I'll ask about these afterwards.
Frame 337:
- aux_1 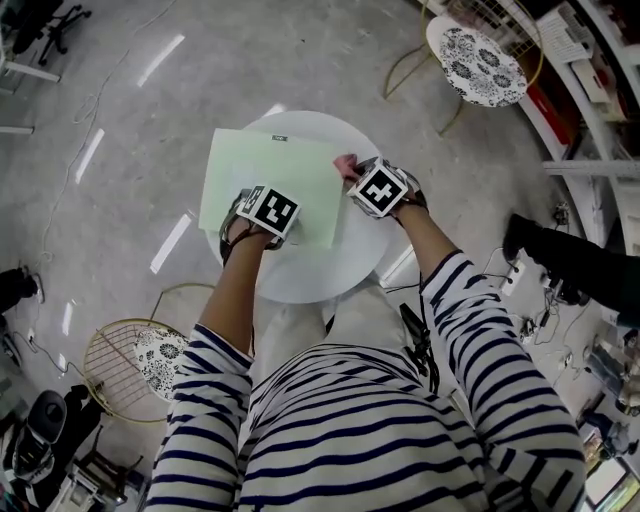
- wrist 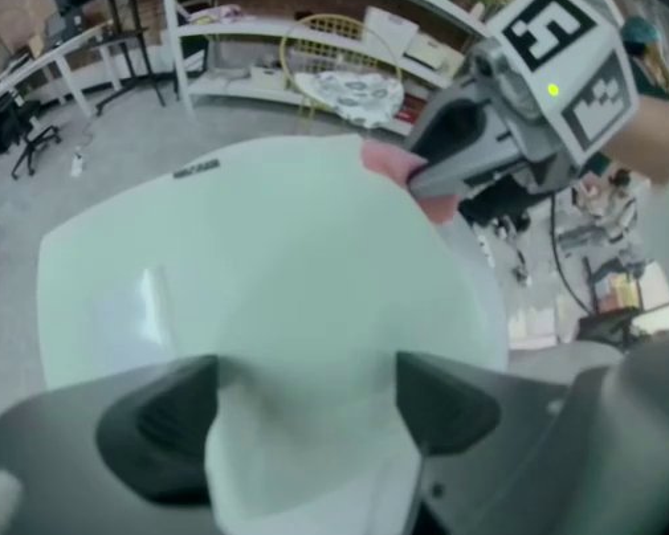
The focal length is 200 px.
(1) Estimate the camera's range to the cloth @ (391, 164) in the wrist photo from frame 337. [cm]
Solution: approximately 15 cm
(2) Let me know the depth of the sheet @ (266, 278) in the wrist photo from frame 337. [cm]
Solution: approximately 10 cm
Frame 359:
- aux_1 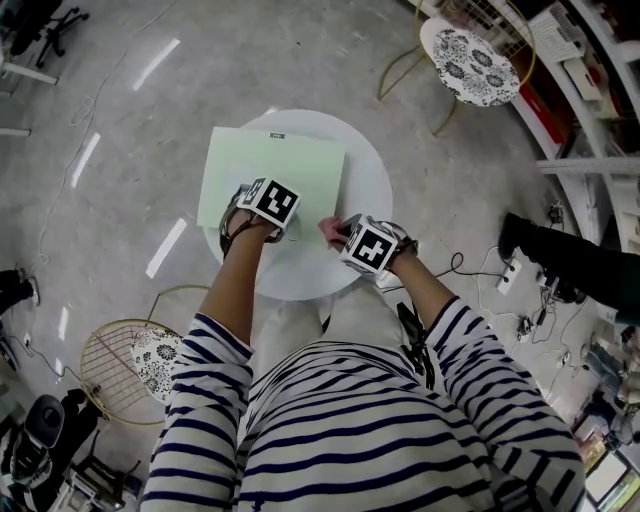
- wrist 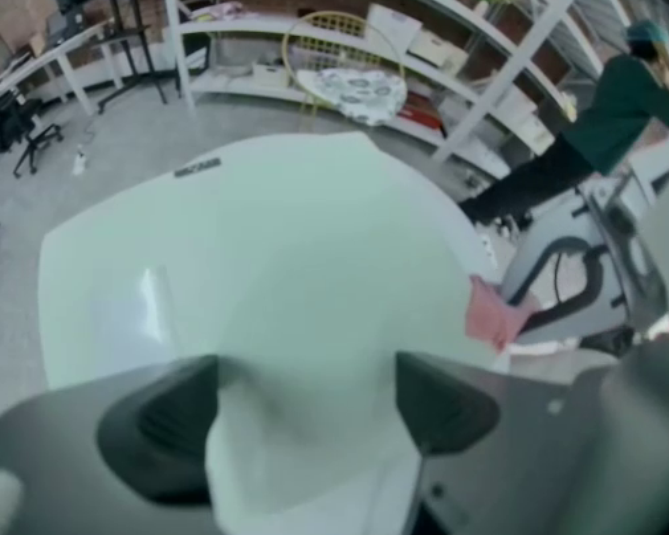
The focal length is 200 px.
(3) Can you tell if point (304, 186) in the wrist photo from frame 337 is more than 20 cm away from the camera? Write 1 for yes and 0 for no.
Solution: 0
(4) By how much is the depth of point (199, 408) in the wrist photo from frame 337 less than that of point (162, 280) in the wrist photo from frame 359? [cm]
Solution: 4 cm
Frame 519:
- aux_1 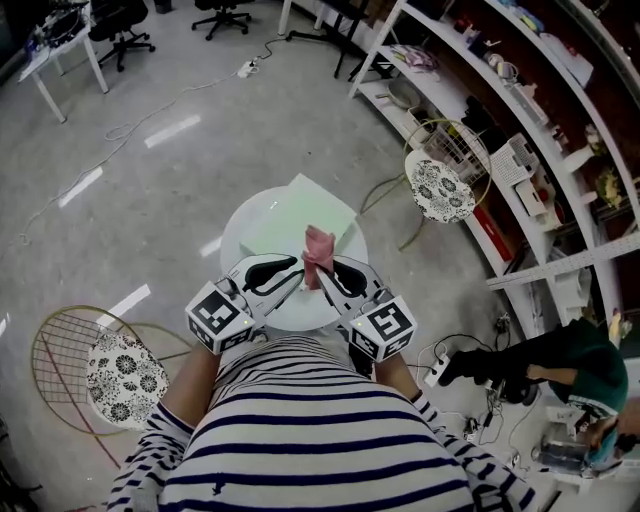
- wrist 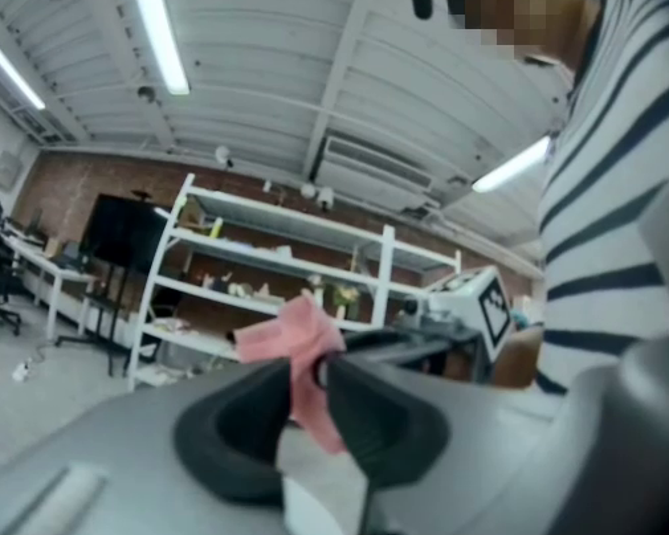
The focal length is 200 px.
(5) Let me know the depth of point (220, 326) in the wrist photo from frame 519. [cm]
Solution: approximately 184 cm
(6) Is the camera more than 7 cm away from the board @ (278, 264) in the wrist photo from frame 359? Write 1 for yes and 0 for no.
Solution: 1
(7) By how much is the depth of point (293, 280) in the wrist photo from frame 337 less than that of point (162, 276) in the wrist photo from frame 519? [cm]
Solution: 117 cm
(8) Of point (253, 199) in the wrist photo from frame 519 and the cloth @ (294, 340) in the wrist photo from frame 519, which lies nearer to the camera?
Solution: the cloth @ (294, 340) in the wrist photo from frame 519
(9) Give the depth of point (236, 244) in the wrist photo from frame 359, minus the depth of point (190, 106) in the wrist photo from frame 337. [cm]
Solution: -84 cm
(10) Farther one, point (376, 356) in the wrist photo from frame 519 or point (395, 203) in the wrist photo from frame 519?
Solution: point (395, 203) in the wrist photo from frame 519
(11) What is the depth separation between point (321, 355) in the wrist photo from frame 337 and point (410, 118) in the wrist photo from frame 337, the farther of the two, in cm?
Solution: approximately 114 cm
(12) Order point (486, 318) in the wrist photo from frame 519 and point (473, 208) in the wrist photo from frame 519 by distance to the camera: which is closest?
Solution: point (486, 318) in the wrist photo from frame 519
